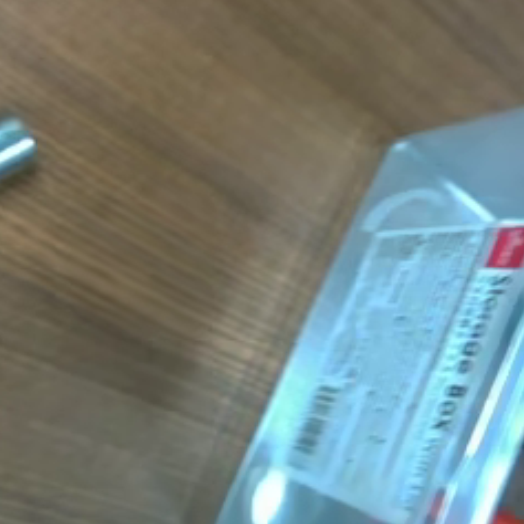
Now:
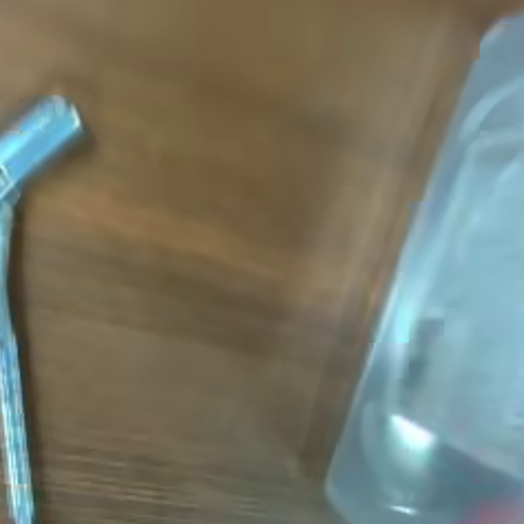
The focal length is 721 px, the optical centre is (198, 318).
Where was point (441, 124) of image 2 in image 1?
[345, 218]
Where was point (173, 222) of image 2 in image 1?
[99, 263]
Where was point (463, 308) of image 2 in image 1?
[363, 376]
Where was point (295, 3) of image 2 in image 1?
[237, 85]
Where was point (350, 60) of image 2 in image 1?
[277, 146]
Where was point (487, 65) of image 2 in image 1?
[392, 172]
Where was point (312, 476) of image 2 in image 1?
out of view
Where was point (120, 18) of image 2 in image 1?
[80, 63]
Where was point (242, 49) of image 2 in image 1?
[185, 116]
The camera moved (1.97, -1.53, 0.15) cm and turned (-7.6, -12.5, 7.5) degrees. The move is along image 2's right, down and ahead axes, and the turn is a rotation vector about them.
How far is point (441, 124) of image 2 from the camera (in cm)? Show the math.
Same point in image 1: (345, 218)
Lens distortion: small
Corrected for the turn = (345, 218) rotated by (7.6, 12.5, -7.5) degrees = (504, 75)
Disparity in x = 504 - 441 = 63 px
Pixels from centre = 504 - 198 = 306 px
Depth = (focal length · move right - pixels from centre · move ahead) / disparity = (721 · 1.97 - 306 · 0.15) / 63 = (1420.37 - 45.9) / 63 = 1374.47 / 63 = 21.8 cm
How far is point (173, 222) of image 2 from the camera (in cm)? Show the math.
Same point in image 1: (99, 263)
Lens distortion: small
Corrected for the turn = (99, 263) rotated by (7.6, 12.5, -7.5) degrees = (244, 169)
Disparity in x = 244 - 173 = 71 px
Pixels from centre = 244 - 198 = 46 px
Depth = (focal length · move right - pixels from centre · move ahead) / disparity = (721 · 1.97 - 46 · 0.15) / 71 = (1420.37 - 6.9) / 71 = 1413.47 / 71 = 19.9 cm
